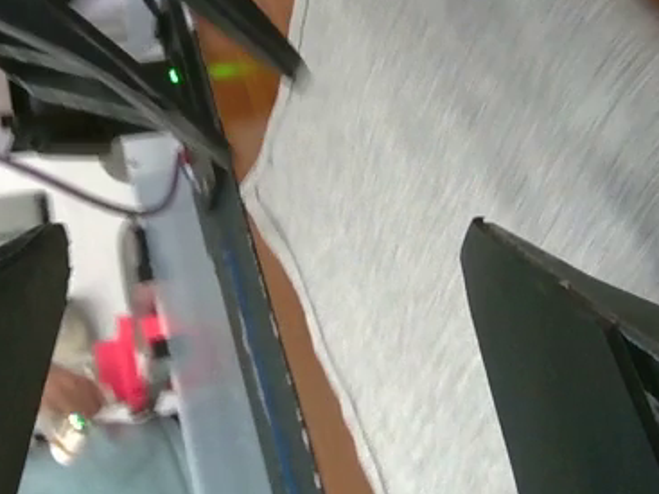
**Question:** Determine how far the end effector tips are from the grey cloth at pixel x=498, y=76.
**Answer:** 8.9 centimetres.

